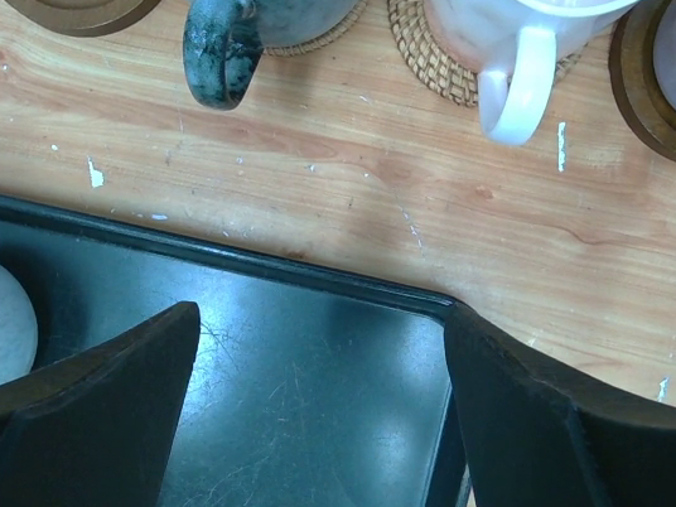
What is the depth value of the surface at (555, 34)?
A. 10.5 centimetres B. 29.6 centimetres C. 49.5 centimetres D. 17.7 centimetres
D
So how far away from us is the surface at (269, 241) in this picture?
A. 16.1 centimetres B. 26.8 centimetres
B
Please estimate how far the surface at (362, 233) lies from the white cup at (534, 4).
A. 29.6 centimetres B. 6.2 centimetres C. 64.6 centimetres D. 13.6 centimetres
D
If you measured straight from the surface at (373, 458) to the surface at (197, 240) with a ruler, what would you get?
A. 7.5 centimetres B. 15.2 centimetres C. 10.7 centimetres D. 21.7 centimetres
B
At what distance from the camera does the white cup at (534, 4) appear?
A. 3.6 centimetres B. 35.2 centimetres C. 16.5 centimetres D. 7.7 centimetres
C
